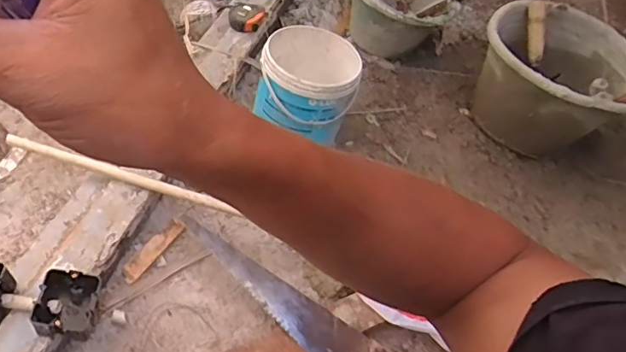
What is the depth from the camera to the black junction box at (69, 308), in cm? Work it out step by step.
Opposite edges: (76, 270), (76, 338)
True size parallel to the image plane ~ 8.7 cm
Size in pixels = 338 - 270 = 68 px
Focal length ~ 500 px
Distance = focal length * true size / size in pixels = 500 * 8.7 / 68 = 64.0 cm
